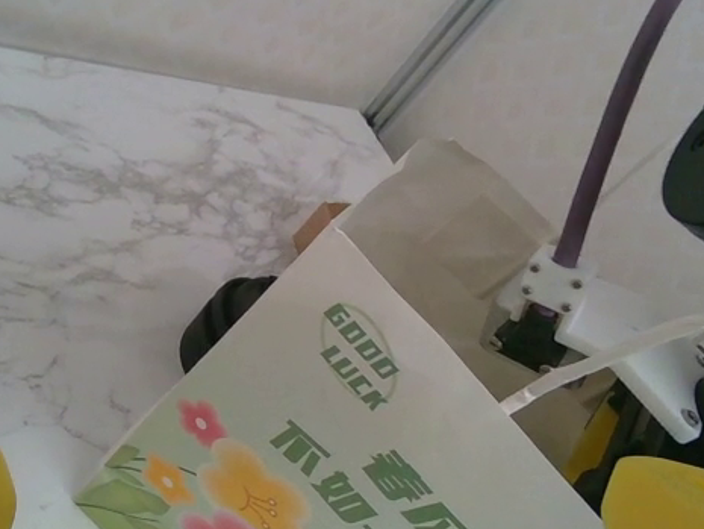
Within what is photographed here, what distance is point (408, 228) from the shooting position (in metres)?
0.274

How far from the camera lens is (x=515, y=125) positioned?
80.9 cm

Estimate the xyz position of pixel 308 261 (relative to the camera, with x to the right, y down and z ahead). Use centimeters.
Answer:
(-1.4, -0.1, 18.3)

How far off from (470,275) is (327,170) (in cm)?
46.1

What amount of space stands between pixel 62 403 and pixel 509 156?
648mm

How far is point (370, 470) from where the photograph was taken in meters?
0.204

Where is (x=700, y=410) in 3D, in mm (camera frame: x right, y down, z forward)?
(115, 48, 201)

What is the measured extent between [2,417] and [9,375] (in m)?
0.028

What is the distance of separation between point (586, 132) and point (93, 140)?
0.568 meters

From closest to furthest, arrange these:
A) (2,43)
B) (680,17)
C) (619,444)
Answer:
1. (619,444)
2. (2,43)
3. (680,17)

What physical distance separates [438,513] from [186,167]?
1.473ft

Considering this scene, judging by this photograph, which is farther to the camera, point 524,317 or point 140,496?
point 140,496

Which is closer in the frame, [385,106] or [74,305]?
[74,305]

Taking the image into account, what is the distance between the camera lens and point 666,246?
0.701 metres

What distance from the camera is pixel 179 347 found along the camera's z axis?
0.433 m

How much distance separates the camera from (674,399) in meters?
0.200

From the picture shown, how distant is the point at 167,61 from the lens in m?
0.650

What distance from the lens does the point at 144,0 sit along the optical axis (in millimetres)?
572

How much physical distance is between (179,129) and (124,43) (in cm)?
11.0

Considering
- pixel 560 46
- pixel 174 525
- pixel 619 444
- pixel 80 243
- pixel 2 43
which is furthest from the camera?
pixel 560 46

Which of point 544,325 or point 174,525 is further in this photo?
point 174,525

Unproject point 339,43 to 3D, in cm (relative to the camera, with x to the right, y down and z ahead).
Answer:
(-1.7, -28.0, 76.8)

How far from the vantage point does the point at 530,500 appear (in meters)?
0.177
